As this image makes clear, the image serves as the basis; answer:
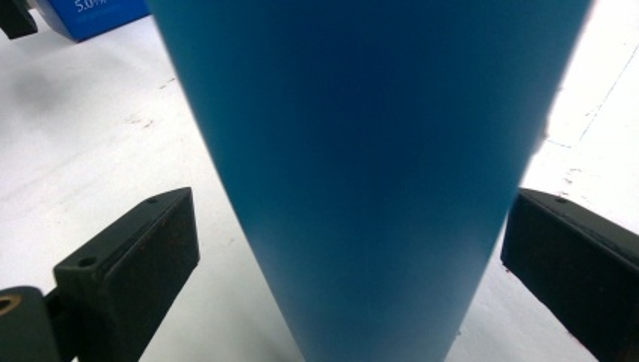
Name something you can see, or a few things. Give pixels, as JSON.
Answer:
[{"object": "bottle", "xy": [362, 151]}]

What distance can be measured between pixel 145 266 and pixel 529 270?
89 mm

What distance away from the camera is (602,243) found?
0.063m

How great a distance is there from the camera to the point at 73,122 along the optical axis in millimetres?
240

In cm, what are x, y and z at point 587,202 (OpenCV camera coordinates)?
(11.5, 1.0, 14.0)

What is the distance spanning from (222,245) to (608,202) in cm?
16.8

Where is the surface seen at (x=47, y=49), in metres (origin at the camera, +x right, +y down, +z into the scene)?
(-0.303, -0.147, 0.363)

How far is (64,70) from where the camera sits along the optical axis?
0.314 metres

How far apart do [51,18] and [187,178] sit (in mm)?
338

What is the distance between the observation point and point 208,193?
0.173 metres

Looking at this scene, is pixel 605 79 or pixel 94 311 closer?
pixel 94 311

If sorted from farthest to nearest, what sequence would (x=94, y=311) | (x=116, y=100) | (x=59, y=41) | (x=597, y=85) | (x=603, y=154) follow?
1. (x=59, y=41)
2. (x=116, y=100)
3. (x=597, y=85)
4. (x=603, y=154)
5. (x=94, y=311)

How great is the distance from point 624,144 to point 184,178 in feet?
0.744

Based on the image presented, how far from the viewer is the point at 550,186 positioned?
0.148 m

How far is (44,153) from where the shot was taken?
21.7 centimetres

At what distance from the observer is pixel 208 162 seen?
7.50 inches

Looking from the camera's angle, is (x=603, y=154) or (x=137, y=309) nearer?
(x=137, y=309)

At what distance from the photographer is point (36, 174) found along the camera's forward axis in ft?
0.660
